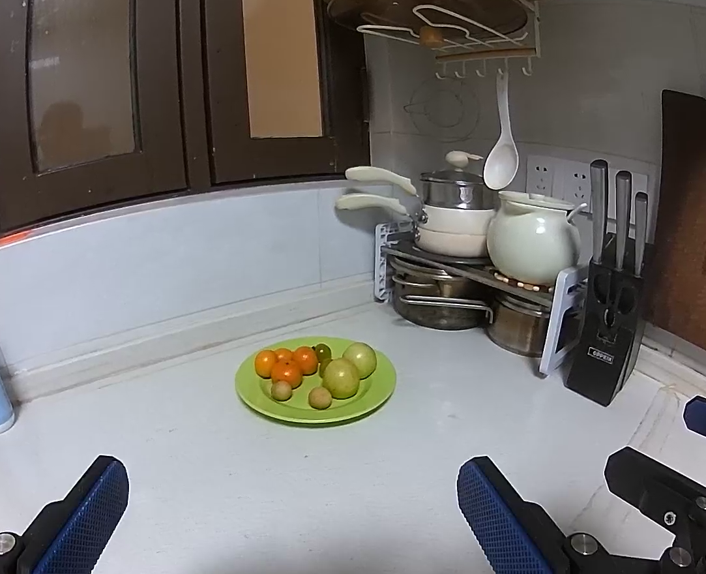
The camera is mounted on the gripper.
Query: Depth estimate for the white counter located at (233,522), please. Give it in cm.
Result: 31.2 centimetres
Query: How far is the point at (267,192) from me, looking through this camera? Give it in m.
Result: 0.679 metres
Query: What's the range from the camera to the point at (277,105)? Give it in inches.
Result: 28.3 inches
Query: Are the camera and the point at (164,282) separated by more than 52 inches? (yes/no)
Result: no
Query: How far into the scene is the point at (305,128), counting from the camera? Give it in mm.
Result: 771 millimetres
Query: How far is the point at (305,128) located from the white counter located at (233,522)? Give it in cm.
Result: 71.2 centimetres
